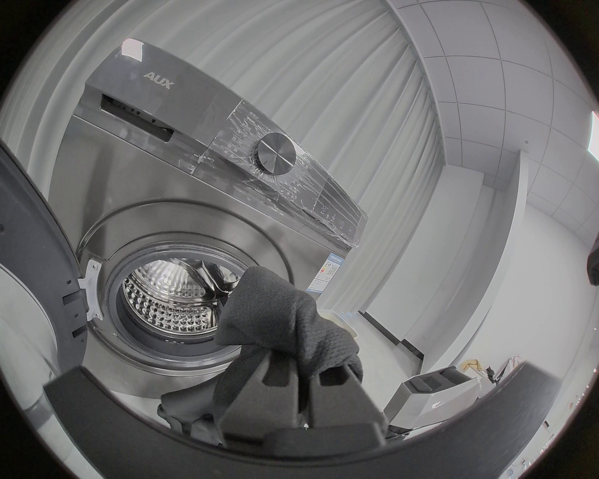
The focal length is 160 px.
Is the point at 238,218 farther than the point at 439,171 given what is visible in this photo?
No

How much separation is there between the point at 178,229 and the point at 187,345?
33.9 centimetres

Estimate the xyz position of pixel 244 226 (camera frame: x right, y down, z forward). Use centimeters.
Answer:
(-8.8, -2.0, 25.2)

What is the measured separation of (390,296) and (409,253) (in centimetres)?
69.2

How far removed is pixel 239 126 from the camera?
7.06 inches

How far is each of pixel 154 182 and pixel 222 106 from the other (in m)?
0.129

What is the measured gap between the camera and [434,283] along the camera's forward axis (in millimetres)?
1767

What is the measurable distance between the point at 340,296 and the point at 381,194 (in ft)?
3.635

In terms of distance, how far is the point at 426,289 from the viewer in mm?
1816

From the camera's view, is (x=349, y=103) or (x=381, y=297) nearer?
(x=349, y=103)

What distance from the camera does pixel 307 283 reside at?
1.235ft

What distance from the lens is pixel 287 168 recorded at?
0.731 ft

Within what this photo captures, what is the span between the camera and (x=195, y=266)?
50.8 centimetres

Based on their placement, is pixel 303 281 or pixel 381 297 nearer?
pixel 303 281

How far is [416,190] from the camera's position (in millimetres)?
1661

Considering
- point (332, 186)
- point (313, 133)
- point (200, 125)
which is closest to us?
point (200, 125)

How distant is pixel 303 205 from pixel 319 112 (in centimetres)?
78.6

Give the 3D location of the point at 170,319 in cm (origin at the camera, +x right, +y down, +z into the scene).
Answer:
(-37.7, 23.9, 36.7)

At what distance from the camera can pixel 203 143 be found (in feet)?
0.526

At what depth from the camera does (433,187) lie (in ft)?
6.473

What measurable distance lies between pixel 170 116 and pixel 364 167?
118.5cm

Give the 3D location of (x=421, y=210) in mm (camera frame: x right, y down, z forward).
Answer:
(1804, -418, 1997)

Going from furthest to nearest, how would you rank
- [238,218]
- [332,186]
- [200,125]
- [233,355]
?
1. [233,355]
2. [332,186]
3. [238,218]
4. [200,125]
